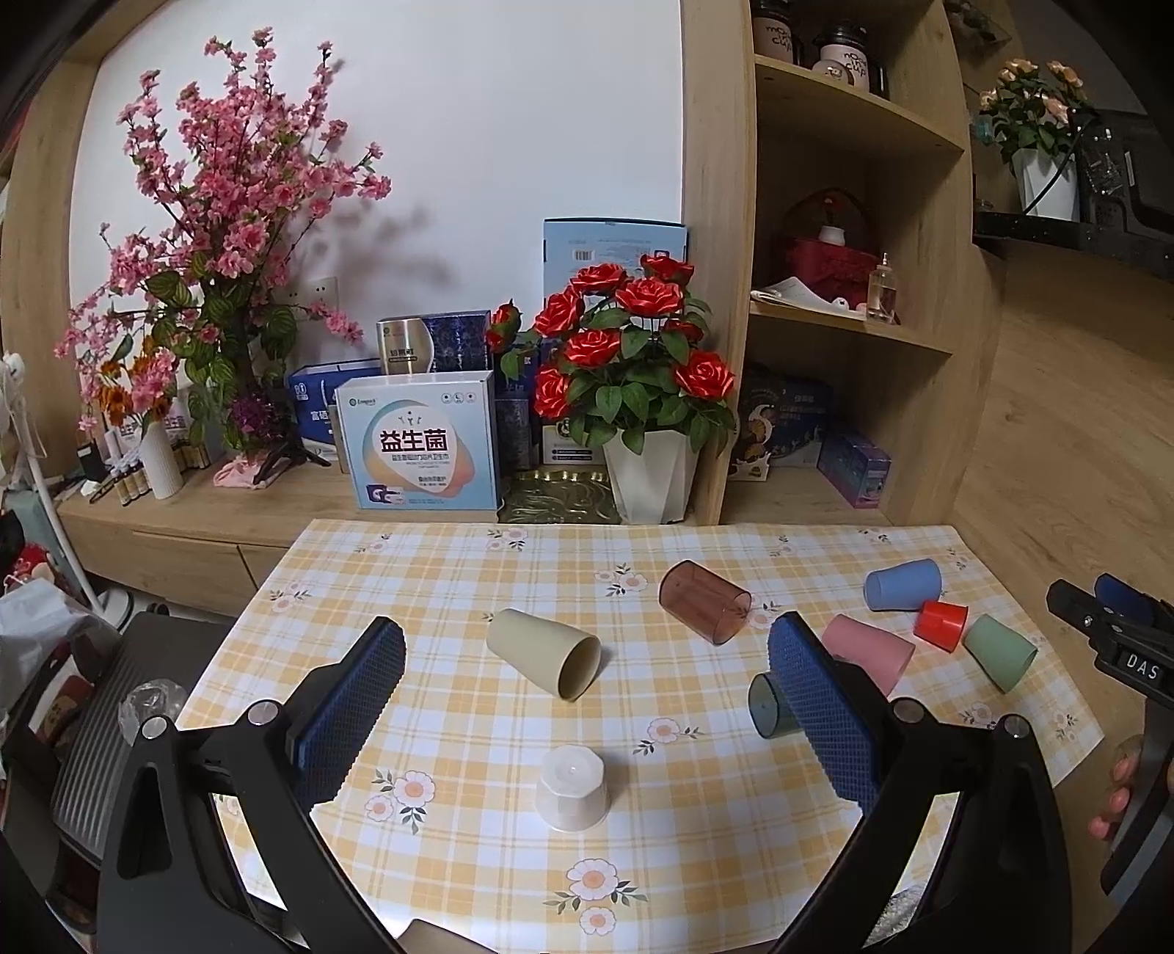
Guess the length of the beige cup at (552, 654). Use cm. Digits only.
12.0

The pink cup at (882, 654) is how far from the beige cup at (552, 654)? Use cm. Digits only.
34.4

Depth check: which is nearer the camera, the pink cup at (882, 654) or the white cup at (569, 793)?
white cup

